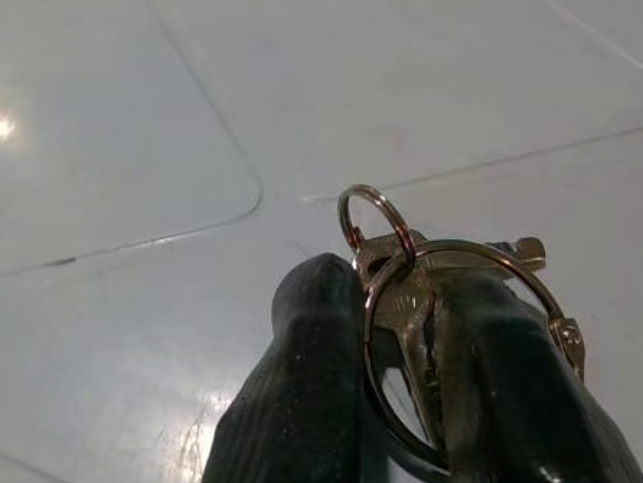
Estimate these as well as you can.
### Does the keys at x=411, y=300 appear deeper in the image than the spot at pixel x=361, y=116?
No

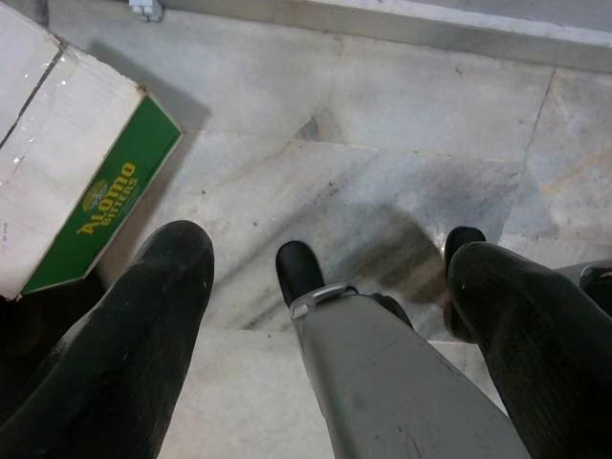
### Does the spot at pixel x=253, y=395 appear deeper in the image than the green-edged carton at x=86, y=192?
Yes

